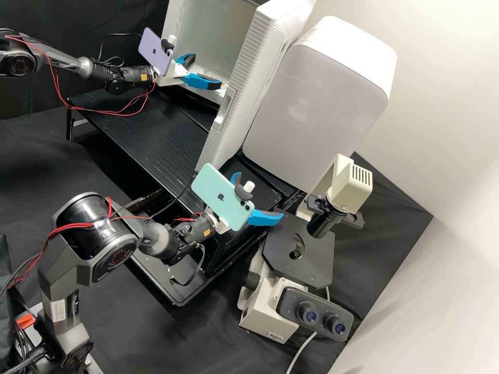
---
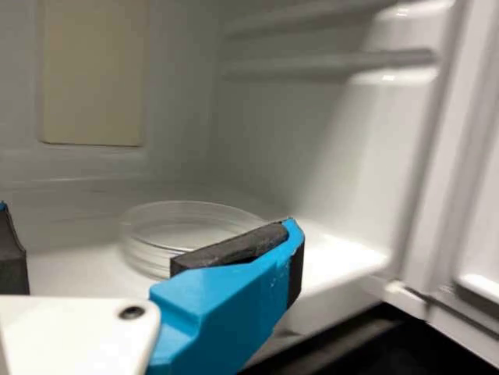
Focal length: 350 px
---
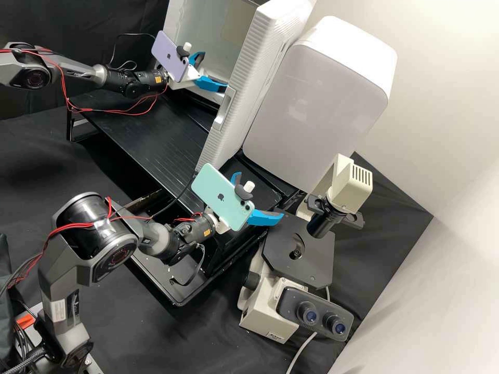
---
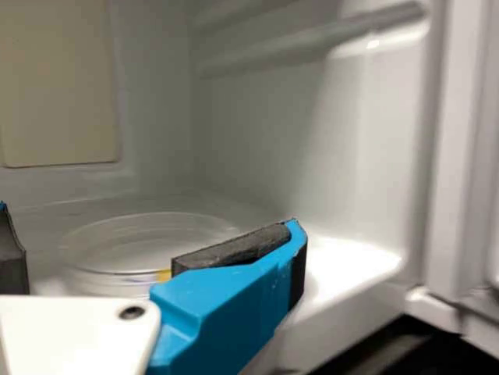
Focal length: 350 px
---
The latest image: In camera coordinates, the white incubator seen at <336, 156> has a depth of 23cm.
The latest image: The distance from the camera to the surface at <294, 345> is 16cm.
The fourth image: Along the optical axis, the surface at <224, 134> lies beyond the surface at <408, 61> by 16cm.
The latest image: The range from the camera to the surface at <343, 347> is 18cm.
